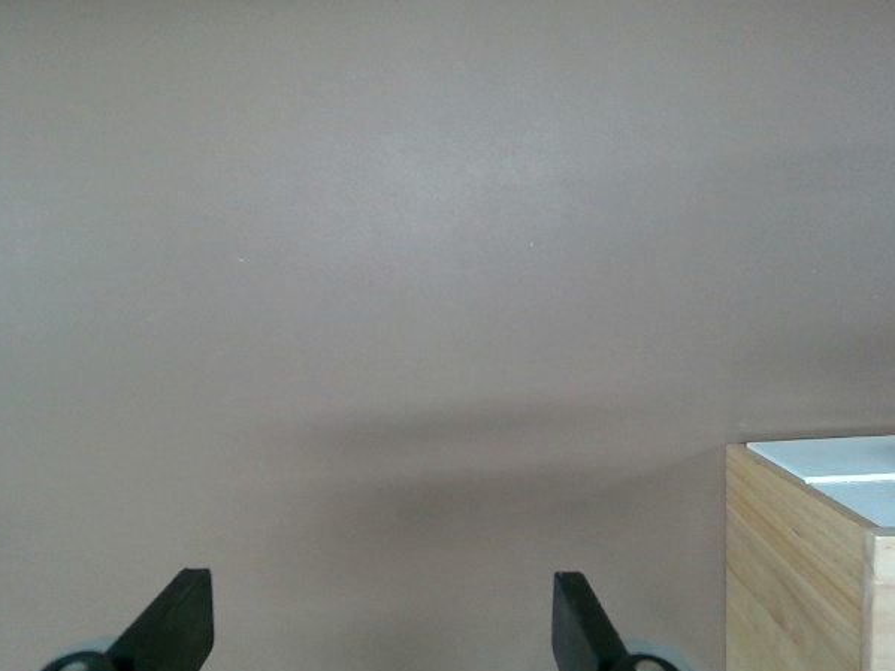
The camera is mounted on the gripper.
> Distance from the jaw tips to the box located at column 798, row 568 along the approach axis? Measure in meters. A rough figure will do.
0.26
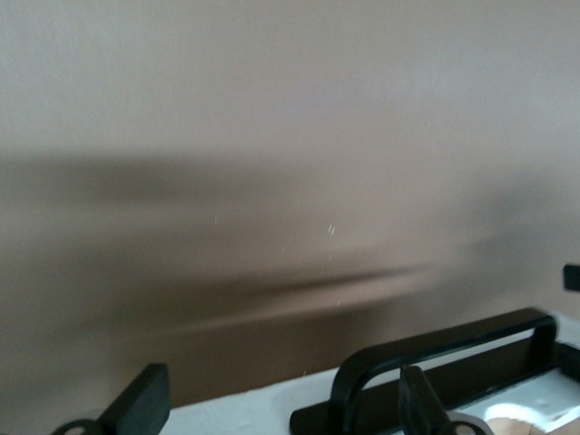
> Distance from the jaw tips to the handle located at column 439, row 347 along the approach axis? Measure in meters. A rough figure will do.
0.07
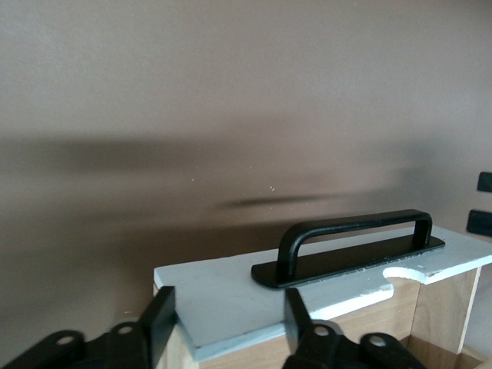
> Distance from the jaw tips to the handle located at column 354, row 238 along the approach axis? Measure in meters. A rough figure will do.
0.10
